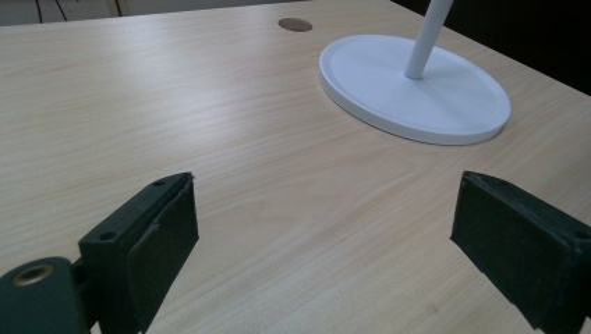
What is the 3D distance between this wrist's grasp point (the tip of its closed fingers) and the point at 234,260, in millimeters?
87

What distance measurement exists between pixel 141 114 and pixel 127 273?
224 mm

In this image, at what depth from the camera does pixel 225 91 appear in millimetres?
289

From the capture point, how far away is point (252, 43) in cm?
36.7

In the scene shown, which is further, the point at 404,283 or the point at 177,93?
the point at 177,93

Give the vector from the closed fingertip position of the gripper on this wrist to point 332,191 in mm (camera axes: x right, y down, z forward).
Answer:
(17, 10, 104)

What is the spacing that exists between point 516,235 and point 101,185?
0.722ft

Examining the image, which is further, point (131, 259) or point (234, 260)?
point (234, 260)

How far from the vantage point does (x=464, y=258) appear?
0.191 metres

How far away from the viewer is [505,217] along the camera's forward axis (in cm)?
7.5

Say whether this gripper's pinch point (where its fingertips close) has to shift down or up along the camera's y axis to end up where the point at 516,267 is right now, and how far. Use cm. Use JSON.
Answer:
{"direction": "down", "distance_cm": 1.7}

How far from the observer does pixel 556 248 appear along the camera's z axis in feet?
0.201

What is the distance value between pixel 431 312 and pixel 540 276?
0.379ft

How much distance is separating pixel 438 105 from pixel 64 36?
0.402m

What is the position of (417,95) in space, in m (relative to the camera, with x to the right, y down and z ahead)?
(0.123, -0.073, 0.306)

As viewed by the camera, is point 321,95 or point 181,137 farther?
point 321,95

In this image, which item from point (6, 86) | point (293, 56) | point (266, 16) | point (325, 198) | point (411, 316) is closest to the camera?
point (411, 316)

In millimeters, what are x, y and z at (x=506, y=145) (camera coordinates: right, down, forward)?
(198, -21, 282)

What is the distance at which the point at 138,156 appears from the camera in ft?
0.719

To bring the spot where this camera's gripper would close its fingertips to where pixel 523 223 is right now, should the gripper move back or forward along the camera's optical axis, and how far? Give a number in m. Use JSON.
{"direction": "back", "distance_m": 0.044}

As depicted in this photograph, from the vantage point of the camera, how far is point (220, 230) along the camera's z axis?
18.5cm

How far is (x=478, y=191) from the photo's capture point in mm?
85

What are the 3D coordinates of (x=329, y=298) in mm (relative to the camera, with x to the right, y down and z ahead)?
(18, 71, 163)

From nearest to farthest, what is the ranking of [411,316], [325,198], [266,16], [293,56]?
[411,316] → [325,198] → [293,56] → [266,16]

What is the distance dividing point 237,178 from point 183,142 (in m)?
0.057

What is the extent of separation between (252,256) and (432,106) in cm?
22.7

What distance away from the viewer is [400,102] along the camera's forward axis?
0.958 feet
